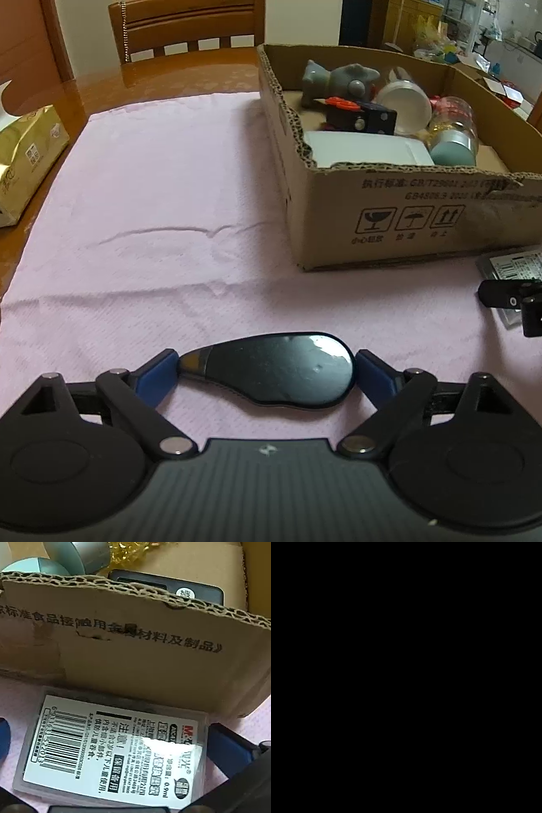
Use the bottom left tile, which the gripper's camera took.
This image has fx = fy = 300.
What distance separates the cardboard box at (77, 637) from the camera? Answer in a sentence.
The camera sees the cardboard box at (77, 637) at a depth of 11.4 centimeters.
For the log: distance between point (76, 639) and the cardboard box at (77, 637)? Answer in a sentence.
From point (76, 639) to the cardboard box at (77, 637) it is 0.1 centimeters.
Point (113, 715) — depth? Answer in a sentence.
Point (113, 715) appears at a camera distance of 14.6 centimeters.
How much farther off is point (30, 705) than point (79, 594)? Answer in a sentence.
Seen from the camera, point (30, 705) lies further off than point (79, 594) by about 5.3 centimeters.
